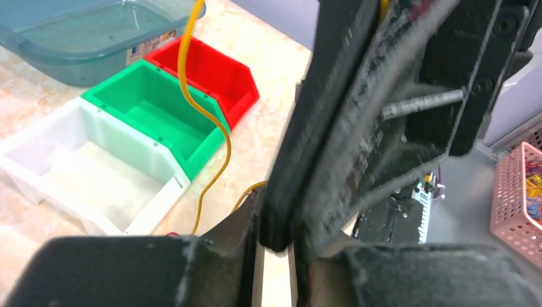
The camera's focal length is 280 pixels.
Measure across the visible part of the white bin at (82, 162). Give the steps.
True span ≈ 12.9 cm
Edges: (66, 212), (119, 120)
Span in pixels = √((119 − 66)² + (212 − 120)²) = 106 px
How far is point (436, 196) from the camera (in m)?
0.592
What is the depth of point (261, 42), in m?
0.740
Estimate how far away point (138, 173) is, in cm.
40.9
